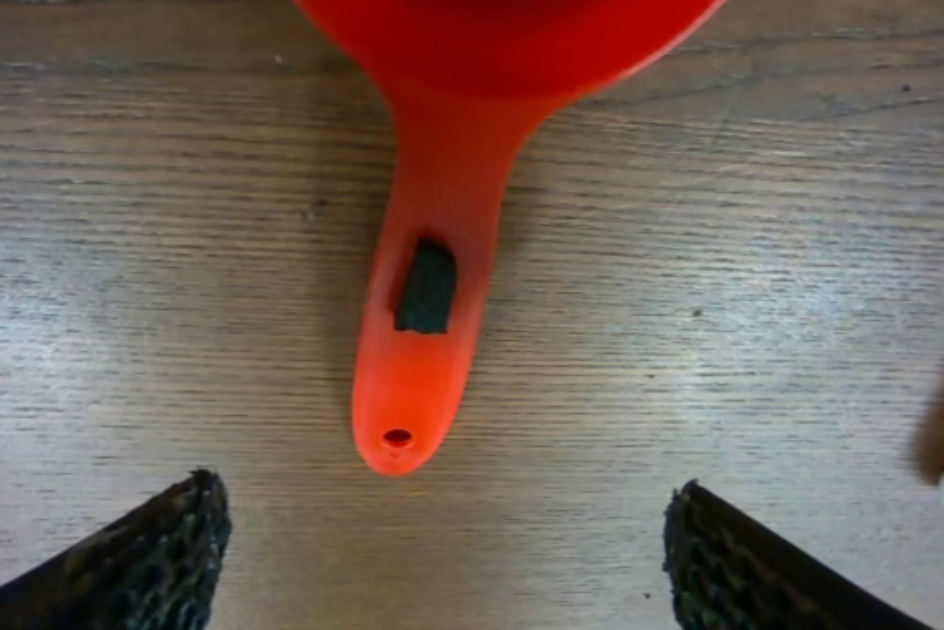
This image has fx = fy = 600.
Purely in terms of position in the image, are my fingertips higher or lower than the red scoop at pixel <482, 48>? In the image, the fingertips appear lower than the red scoop at pixel <482, 48>.
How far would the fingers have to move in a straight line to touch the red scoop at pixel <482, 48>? 6.9 cm, roughly.
